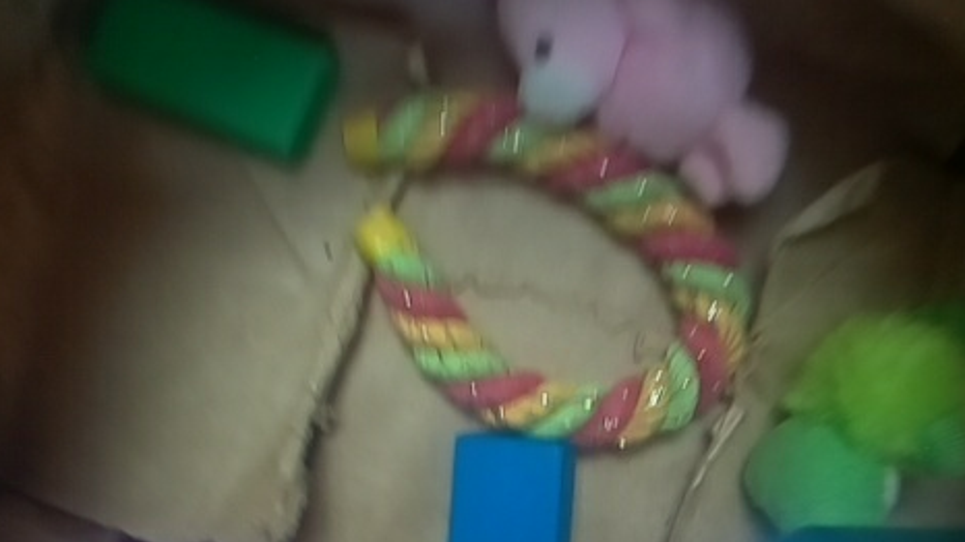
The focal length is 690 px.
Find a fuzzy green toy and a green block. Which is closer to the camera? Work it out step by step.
Fuzzy green toy: at (887, 400), depth ~ 15.2 cm
Green block: at (247, 77), depth ~ 17.5 cm
Compare the depths: 15.2 < 17.5
Closer: fuzzy green toy
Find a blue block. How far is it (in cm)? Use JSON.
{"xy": [510, 532], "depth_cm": 17.4}
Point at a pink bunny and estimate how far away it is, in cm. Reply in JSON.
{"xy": [611, 38], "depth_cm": 15.5}
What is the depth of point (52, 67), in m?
0.179
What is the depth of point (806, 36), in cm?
16.7
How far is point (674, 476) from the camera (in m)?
0.192
